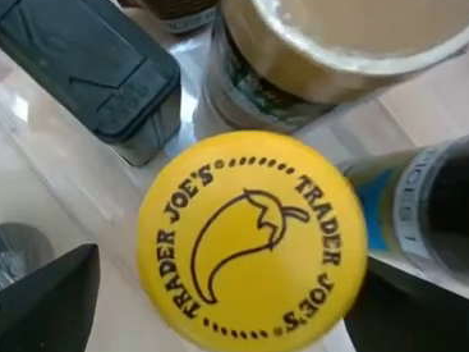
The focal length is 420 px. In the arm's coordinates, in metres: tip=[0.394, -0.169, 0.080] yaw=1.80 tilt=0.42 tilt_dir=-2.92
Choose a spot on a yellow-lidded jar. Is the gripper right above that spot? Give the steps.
Yellow-lidded jar: pixel (253, 238)
Where the gripper would land: (220, 263)
Gap right in the picture ≈ 0.004 m
Gap up in the picture ≈ 0.008 m
Picture right, in the arm's axes = (cos(yaw), sin(yaw)) = (cos(1.80), sin(1.80)) = (-0.227, 0.974)
Picture up, in the arm's axes = (-sin(yaw), cos(yaw)) = (-0.974, -0.227)
Move = gap right * picture right + gap up * picture up = 0.004 * (-0.227, 0.974) + 0.008 * (-0.974, -0.227) = (-0.009, 0.002) m
Target = tip + move = (0.394, -0.169) + (-0.009, 0.002) = (0.385, -0.167) m
Length of the move = sqrt((-0.009)^2 + 0.002^2) = 0.009 m
Lined up (within 0.02 m)? 0.009 < 0.02, so yes
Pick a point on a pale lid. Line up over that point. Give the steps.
Pale lid: pixel (362, 13)
Where the gripper would land: (220, 263)
Gap right in the picture ≈ 0.027 m
Gap up in the picture ≈ 0.054 m
Picture right, in the arm's axes = (cos(yaw), sin(yaw)) = (cos(1.80), sin(1.80)) = (-0.227, 0.974)
Picture up, in the arm's axes = (-sin(yaw), cos(yaw)) = (-0.974, -0.227)
Move = gap right * picture right + gap up * picture up = 0.027 * (-0.227, 0.974) + 0.054 * (-0.974, -0.227) = (-0.059, 0.014) m
Target = tip + move = (0.394, -0.169) + (-0.059, 0.014) = (0.335, -0.155) m
Length of the move = sqrt((-0.059)^2 + 0.014^2) = 0.061 m
Lined up already (within 0.02 m)? 0.061 >= 0.02, so no
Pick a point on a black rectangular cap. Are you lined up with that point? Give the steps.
Black rectangular cap: pixel (78, 55)
Where the gripper would land: (220, 263)
Gap right in the picture ≈ -0.038 m
Gap up in the picture ≈ 0.056 m
Picture right, in the arm's axes = (cos(yaw), sin(yaw)) = (cos(1.80), sin(1.80)) = (-0.227, 0.974)
Picture up, in the arm's axes = (-sin(yaw), cos(yaw)) = (-0.974, -0.227)
Move = gap right * picture right + gap up * picture up = -0.038 * (-0.227, 0.974) + 0.056 * (-0.974, -0.227) = (-0.046, -0.050) m
Target = tip + move = (0.394, -0.169) + (-0.046, -0.050) = (0.348, -0.219) m
Length of the move = sqrt((-0.046)^2 + (-0.050)^2) = 0.068 m
Lined up (within 0.02 m)? 0.068 >= 0.02, so no
